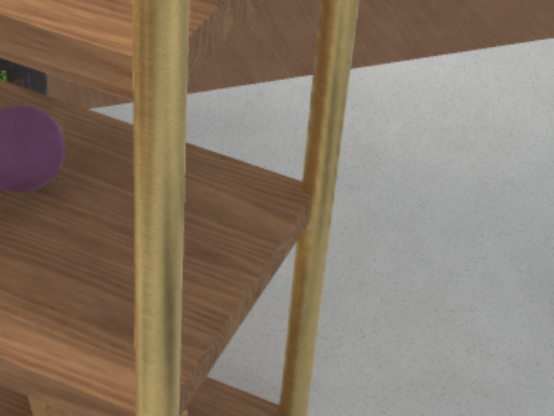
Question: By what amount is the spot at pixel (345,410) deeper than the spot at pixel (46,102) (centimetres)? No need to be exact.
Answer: By about 9 cm.

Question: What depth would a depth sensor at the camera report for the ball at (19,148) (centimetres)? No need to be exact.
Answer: About 53 cm.

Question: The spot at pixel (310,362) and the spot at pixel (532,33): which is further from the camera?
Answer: That's the spot at pixel (532,33).

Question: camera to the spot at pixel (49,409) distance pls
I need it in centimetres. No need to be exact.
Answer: Close to 60 cm.

